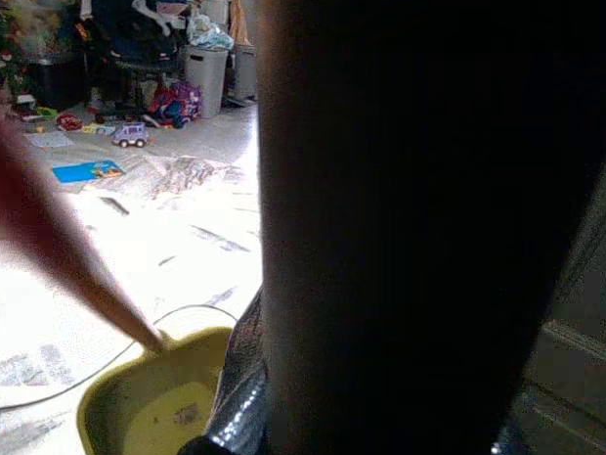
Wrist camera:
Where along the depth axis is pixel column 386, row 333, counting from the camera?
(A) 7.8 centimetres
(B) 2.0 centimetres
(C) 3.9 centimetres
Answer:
(A)
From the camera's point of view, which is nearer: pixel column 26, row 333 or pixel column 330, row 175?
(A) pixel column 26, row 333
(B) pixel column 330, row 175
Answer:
(B)
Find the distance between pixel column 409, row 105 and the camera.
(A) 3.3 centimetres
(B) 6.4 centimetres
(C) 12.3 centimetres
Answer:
(B)
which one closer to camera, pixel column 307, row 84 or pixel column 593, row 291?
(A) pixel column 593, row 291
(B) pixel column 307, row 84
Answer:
(B)
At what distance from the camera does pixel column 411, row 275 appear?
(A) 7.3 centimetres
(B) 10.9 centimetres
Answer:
(A)
